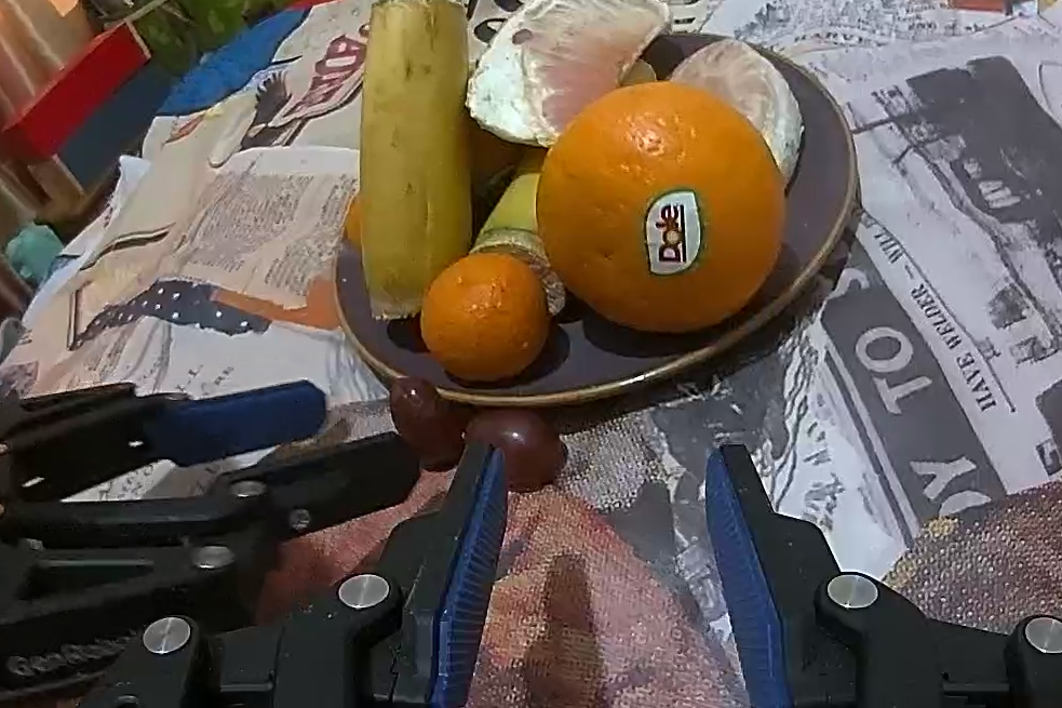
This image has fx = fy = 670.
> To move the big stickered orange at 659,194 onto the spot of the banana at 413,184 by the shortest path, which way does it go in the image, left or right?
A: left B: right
A
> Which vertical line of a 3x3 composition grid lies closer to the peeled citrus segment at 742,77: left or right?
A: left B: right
B
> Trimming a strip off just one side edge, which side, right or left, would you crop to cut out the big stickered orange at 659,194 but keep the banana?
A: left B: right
B
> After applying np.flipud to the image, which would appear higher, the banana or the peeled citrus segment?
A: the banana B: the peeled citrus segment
A
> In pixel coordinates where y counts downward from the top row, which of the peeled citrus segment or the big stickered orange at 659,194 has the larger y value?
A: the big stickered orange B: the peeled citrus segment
A
